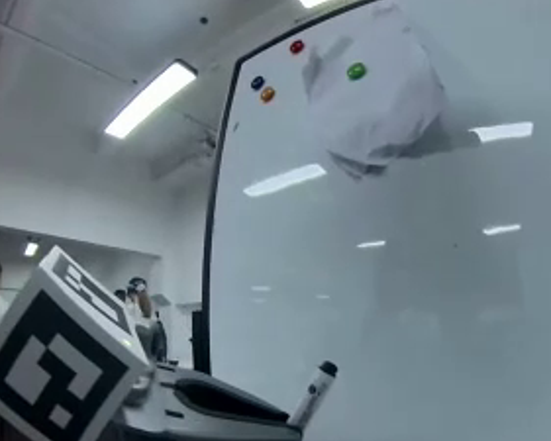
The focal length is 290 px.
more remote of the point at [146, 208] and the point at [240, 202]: point at [146, 208]
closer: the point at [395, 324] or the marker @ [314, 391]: marker @ [314, 391]
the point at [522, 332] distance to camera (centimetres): 21.2
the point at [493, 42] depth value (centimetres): 34.8
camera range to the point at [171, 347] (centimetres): 433.5
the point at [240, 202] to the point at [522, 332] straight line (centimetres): 49.9
